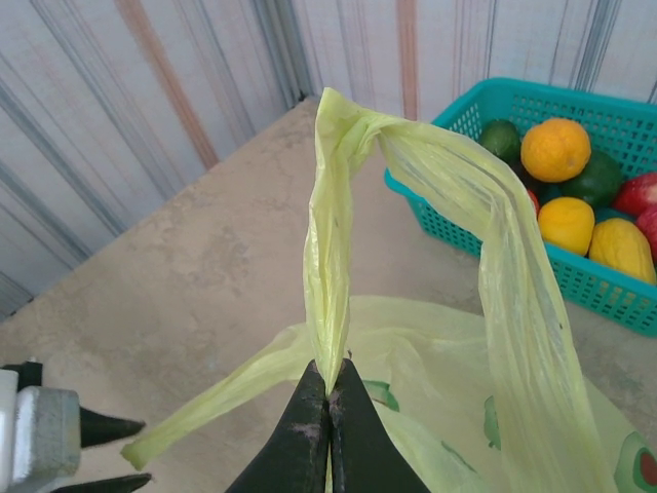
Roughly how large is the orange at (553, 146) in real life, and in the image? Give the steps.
True span ≈ 7.0 cm
Edge pixels: (542, 123), (569, 178)
Span in pixels = √((569 - 542)² + (178 - 123)²) = 61 px
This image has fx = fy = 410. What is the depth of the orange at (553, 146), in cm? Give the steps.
Depth = focal length · true span / span in pixels = 410 · 7.0 / 61 = 47.0 cm
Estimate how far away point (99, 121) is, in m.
0.662
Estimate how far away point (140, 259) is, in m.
0.640
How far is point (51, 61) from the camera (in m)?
0.585
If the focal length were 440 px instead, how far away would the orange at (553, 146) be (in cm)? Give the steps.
Depth = focal length · true span / span in pixels = 440 · 7.0 / 61 = 50.5 cm
